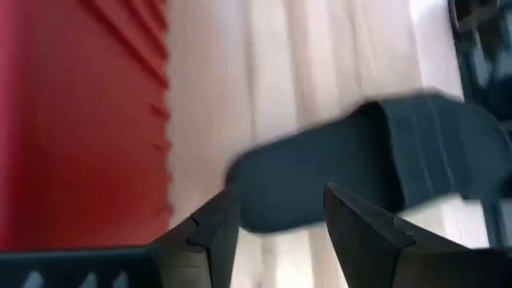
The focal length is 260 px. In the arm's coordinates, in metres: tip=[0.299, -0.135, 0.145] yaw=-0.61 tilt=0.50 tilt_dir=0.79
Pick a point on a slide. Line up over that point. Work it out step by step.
Slide: pixel (280, 196)
Where the gripper would land: (257, 187)
Offset right in the picture ~ 0.021 m
Offset up in the picture ~ -0.007 m
Picture right, in the arm's axes = (cos(yaw), sin(yaw)) = (cos(-0.61), sin(-0.61)) = (0.820, -0.573)
Picture up, in the arm's axes = (-sin(yaw), cos(yaw)) = (0.573, 0.820)
Move = offset right * picture right + offset up * picture up = 0.021 * (0.820, -0.573) + (-0.007) * (0.573, 0.820) = (0.013, -0.018) m
Target = tip + move = (0.299, -0.135) + (0.013, -0.018) = (0.312, -0.153) m
Length of the move = sqrt(0.013**2 + (-0.018)**2) = 0.022 m
Lined up before moving (within 0.02 m)? 0.022 >= 0.02, so no
